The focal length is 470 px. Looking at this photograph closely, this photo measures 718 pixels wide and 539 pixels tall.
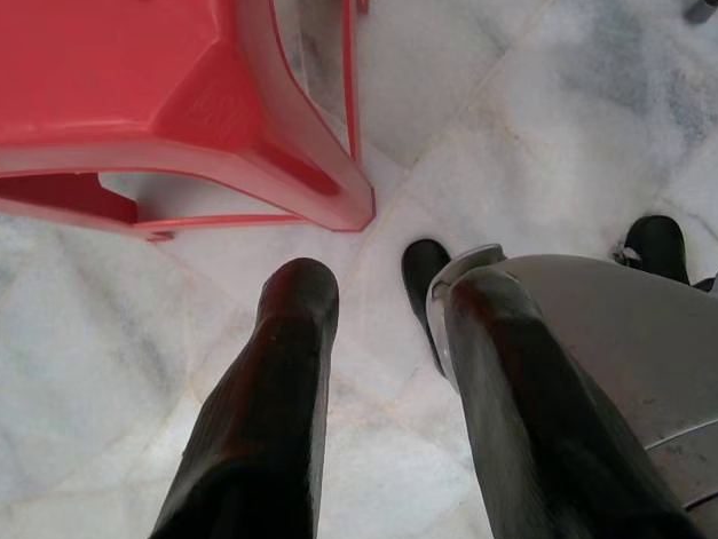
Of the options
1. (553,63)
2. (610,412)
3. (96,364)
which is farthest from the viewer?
(96,364)

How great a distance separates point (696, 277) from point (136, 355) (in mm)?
781

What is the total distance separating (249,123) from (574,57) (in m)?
0.55

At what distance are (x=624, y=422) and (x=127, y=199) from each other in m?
0.66

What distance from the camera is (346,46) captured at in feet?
1.70

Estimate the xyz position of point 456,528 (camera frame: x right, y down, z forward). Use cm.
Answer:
(13.9, 37.1, 66.0)

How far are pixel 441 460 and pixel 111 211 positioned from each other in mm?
538

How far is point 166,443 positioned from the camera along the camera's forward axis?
683 millimetres

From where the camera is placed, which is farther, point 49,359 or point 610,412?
point 49,359

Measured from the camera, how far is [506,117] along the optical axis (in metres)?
0.61

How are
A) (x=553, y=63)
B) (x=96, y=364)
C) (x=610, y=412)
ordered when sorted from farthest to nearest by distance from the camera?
(x=96, y=364)
(x=553, y=63)
(x=610, y=412)

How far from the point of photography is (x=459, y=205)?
62.0cm

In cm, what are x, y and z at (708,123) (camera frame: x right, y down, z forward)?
(44.7, -18.8, 59.0)

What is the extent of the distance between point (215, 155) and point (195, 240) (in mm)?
476

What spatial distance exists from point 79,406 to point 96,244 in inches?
9.71

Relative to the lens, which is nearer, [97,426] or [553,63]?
[553,63]

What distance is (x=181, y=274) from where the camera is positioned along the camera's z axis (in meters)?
0.65

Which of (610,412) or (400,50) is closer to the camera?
(610,412)

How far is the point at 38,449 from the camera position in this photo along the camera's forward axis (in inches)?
27.72

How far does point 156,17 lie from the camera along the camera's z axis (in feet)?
0.51

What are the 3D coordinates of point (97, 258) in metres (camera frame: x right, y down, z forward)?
(-0.373, -0.016, 0.662)

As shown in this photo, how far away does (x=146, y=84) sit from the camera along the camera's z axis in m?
0.16

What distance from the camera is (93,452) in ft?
2.28
